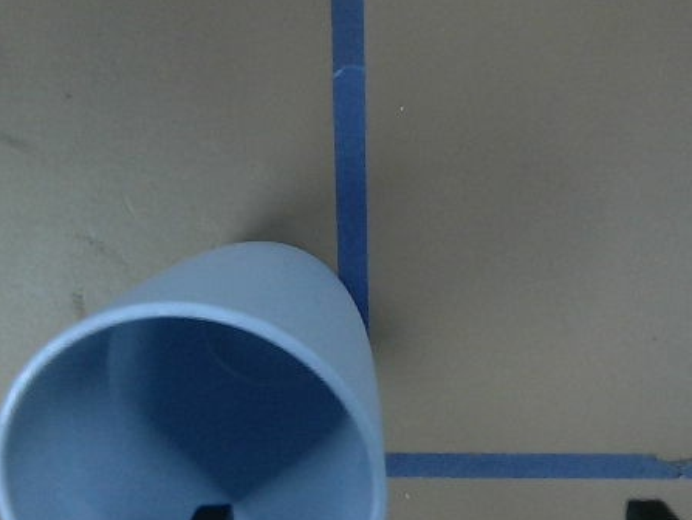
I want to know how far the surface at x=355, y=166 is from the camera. I'd say 230 mm.
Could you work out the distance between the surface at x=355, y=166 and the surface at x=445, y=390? Around 83 mm.
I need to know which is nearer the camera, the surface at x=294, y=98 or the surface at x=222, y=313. I'd say the surface at x=222, y=313.
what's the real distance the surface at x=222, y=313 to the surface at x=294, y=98 Estimated: 111 mm.
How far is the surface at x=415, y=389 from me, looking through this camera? Depth: 248 mm.
